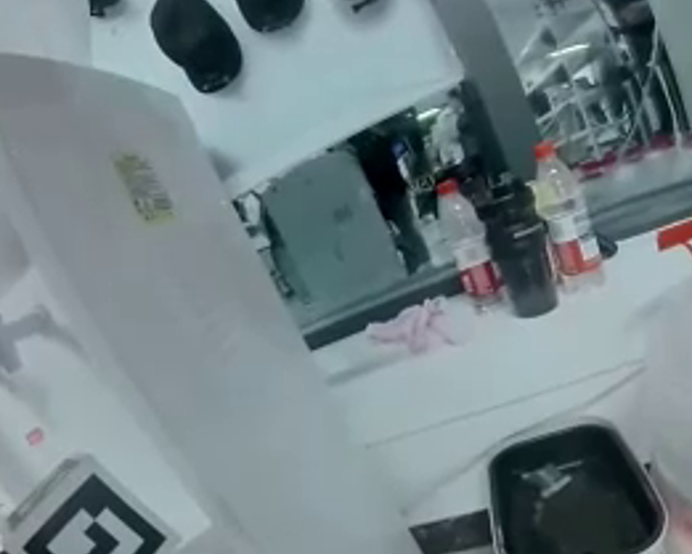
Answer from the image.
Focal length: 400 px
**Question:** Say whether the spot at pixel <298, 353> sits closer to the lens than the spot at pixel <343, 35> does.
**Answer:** yep

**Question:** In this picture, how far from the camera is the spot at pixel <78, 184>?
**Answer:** 0.269 metres

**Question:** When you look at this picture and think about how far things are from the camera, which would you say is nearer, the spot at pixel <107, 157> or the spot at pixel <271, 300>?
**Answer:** the spot at pixel <107, 157>

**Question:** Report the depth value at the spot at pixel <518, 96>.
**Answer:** 0.682 metres

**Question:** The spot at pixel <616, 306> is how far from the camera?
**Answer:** 0.506 metres

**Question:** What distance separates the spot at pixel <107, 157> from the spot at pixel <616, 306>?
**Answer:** 0.617 metres

